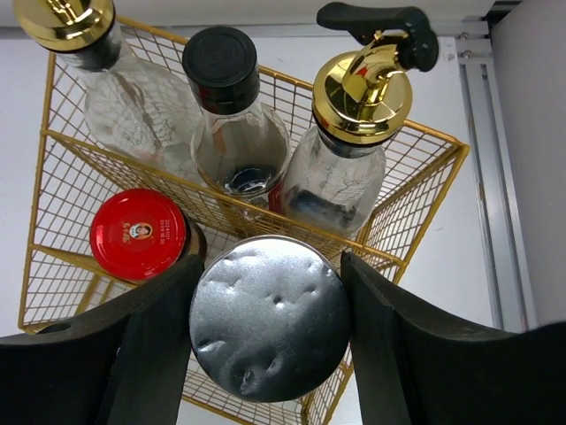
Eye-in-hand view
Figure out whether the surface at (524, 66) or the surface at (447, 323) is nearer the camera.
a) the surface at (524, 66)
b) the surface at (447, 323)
b

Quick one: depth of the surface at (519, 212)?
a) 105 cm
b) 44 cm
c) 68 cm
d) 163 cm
b

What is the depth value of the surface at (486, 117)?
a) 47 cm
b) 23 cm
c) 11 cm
a

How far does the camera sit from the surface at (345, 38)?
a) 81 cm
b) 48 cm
b

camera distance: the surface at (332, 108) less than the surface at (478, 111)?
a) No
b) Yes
b

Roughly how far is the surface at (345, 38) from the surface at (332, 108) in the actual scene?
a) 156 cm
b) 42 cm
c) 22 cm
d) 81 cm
b

